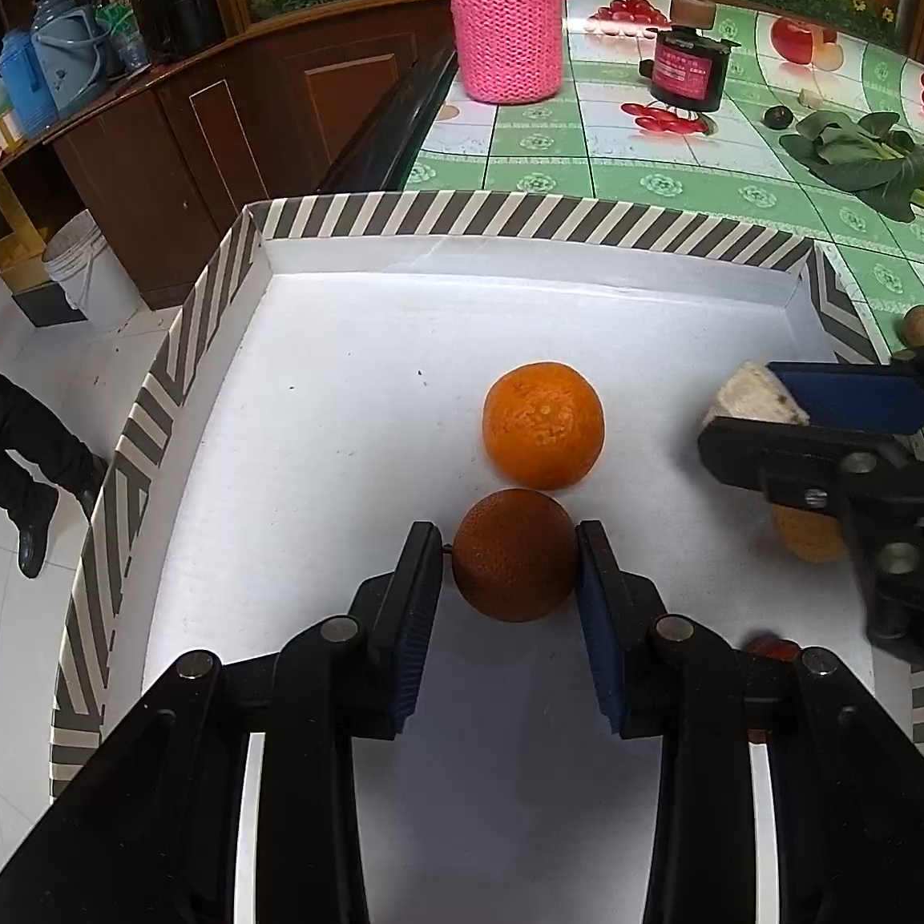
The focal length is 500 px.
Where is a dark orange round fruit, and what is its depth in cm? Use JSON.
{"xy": [513, 546], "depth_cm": 10.2}
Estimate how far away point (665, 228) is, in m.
0.164
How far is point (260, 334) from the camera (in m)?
0.167
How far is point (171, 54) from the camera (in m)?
0.745
